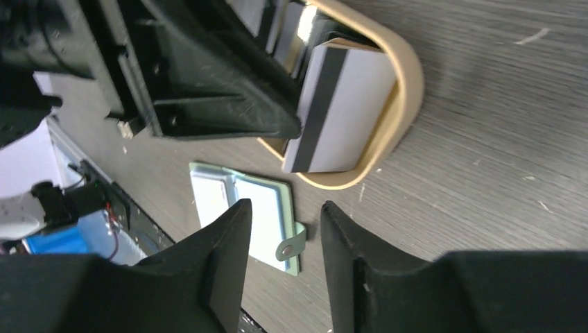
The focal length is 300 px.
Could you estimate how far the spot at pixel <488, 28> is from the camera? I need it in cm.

15.4 cm

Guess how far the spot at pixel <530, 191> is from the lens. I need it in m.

0.165 m

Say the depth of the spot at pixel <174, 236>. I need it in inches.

19.2 in

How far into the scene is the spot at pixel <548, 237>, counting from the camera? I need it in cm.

16.6 cm

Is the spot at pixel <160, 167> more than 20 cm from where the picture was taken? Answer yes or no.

Yes

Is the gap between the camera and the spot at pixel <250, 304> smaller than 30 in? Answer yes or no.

Yes

